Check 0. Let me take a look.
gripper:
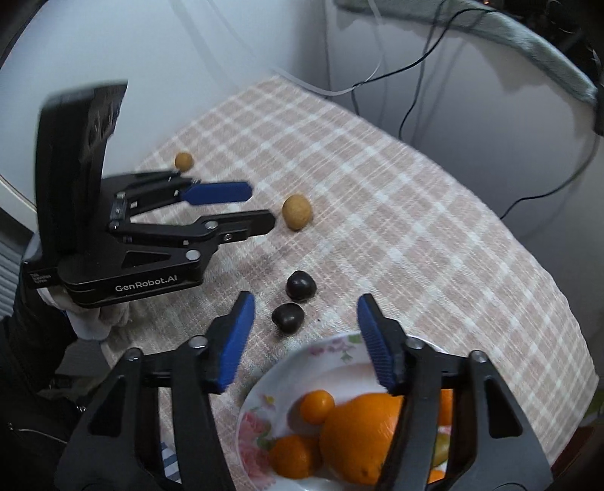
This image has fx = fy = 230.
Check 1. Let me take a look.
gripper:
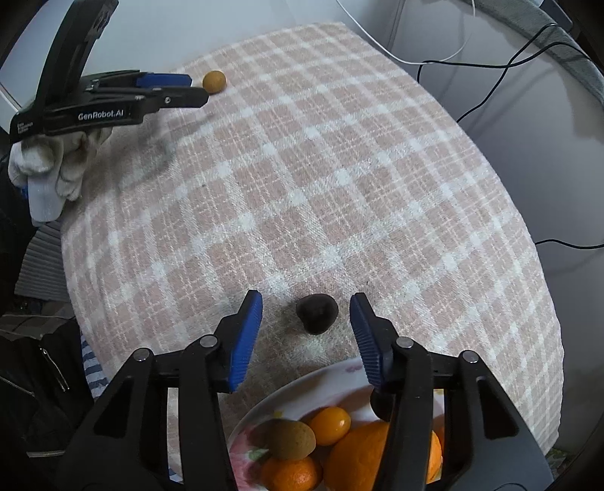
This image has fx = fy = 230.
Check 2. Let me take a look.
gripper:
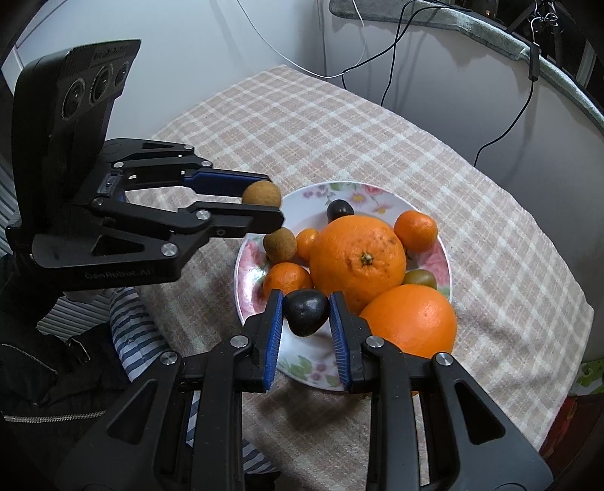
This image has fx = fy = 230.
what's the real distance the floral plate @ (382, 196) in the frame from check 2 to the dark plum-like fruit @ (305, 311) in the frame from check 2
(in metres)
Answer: 0.144 meters
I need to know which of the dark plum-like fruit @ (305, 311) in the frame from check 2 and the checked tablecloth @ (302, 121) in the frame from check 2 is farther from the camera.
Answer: The checked tablecloth
